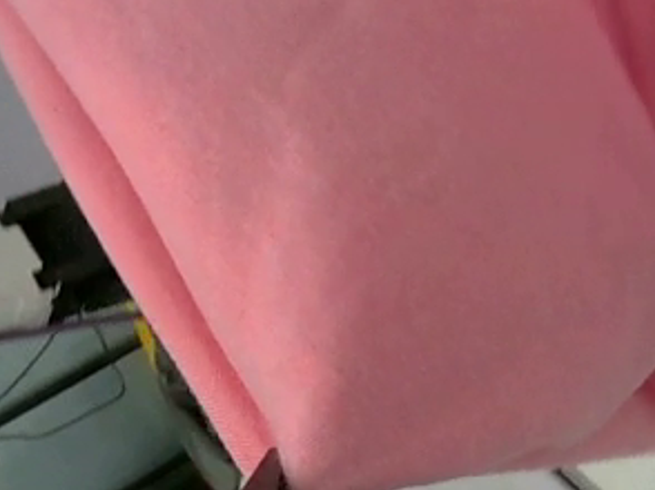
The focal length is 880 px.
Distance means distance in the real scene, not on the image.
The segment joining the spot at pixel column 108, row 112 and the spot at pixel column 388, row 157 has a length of 0.051 m.
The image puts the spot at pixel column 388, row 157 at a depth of 0.155 m.
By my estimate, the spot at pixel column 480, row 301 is 0.150 m from the camera.
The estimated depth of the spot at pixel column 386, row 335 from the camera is 0.145 m.
